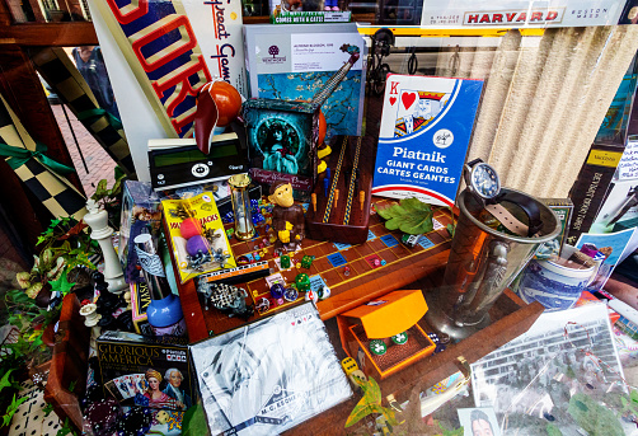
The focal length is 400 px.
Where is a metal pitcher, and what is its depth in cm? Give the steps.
Pixel: (482, 266)
Endpoints: (439, 331), (530, 196)
Size in pixels = √((530 − 439)² + (331 − 196)²) = 163 px
Actual size ≈ 22.6 cm
Distance = focal length × actual size ÷ size in pixels = 400 × 22.6 ÷ 163 = 55.5 cm
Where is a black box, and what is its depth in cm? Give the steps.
Pixel: (144, 367)
Endpoints: (98, 351), (196, 390)
Size in pixels = √((196 − 98)² + (390 − 351)²) = 105 px
Actual size ≈ 14.3 cm
Distance = focal length × actual size ÷ size in pixels = 400 × 14.3 ÷ 105 = 54.5 cm
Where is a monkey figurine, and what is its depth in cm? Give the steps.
Pixel: (286, 216)
Endpoints: (280, 181), (292, 251)
Size in pixels = √((292 − 280)² + (251 − 181)²) = 71 px
Actual size ≈ 12.1 cm
Distance = focal length × actual size ÷ size in pixels = 400 × 12.1 ÷ 71 = 68.2 cm
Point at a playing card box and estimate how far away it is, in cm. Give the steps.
Pixel: (425, 137)
Endpoints: (407, 197), (441, 78)
Size in pixels = √((441 − 407)² + (197 − 78)²) = 124 px
Actual size ≈ 22.8 cm
Distance = focal length × actual size ÷ size in pixels = 400 × 22.8 ÷ 124 = 73.5 cm
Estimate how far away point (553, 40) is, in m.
0.692
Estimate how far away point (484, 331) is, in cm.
56.8
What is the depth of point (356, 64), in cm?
85.1
